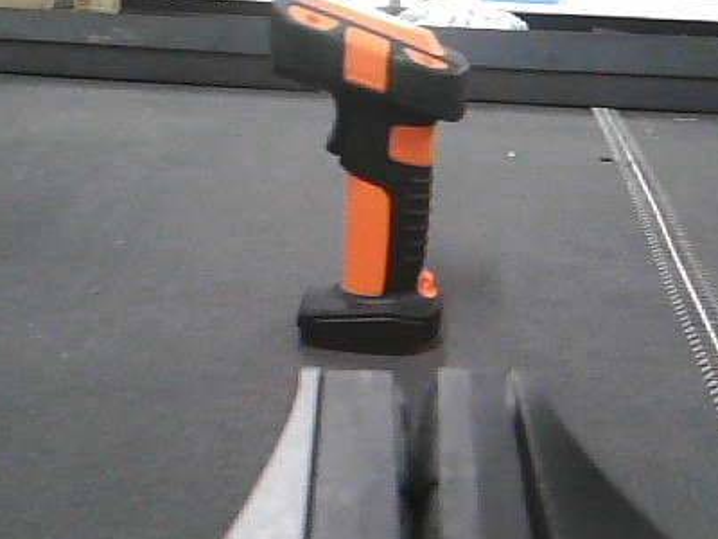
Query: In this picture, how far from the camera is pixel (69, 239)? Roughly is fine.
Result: 61 cm.
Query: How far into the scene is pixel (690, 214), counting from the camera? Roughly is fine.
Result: 66 cm.
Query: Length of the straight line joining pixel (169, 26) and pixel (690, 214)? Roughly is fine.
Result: 61 cm.
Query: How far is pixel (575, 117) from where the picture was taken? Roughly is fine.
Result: 93 cm.
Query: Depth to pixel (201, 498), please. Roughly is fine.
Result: 37 cm.
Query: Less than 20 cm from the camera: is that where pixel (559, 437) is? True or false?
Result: True.
